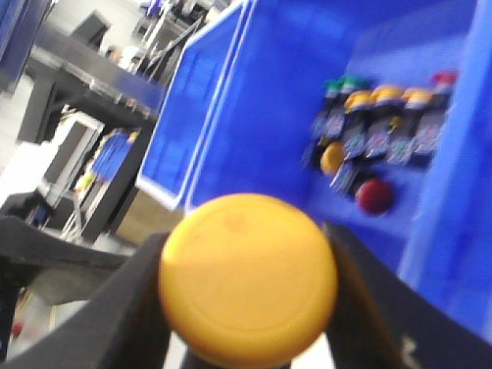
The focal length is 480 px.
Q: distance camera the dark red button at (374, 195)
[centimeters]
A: 50.3 centimeters
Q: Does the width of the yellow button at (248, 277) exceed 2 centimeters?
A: Yes
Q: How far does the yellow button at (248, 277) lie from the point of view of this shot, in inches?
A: 3.9 inches
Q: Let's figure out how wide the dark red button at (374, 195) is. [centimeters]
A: 3.8 centimeters
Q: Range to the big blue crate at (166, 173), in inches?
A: 41.9 inches
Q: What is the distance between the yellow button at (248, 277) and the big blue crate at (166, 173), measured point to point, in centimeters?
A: 98.0 centimeters
